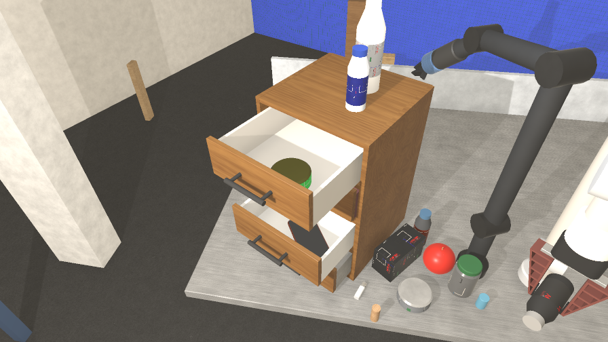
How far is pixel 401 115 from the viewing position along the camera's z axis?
31.74 inches

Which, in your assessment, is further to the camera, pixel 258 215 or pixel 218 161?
pixel 258 215

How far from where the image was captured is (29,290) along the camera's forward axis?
6.807 ft

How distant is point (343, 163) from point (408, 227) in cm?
32.7

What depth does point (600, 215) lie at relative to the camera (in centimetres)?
52.1

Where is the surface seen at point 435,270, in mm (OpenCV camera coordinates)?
(341, 257, 1005)

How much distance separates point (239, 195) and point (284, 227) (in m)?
0.32

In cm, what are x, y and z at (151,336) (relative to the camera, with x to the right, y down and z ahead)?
(-73.3, 79.9, 187.4)

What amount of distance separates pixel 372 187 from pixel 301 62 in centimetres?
93.6

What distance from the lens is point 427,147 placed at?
4.752 ft

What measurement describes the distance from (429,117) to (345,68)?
0.75 m

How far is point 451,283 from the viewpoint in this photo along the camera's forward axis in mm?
980

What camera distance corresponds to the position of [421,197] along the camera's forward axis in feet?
4.12

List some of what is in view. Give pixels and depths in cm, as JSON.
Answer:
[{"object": "cylinder", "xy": [375, 313], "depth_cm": 91.5}, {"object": "jar", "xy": [465, 275], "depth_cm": 92.9}, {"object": "bottle", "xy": [357, 79], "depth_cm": 76.8}, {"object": "can", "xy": [414, 294], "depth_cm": 95.8}]

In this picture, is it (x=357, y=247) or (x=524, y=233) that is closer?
(x=357, y=247)

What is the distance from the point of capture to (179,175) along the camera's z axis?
9.008 ft

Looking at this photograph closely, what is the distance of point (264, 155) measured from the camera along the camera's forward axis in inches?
34.90

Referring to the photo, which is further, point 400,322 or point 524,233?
point 524,233
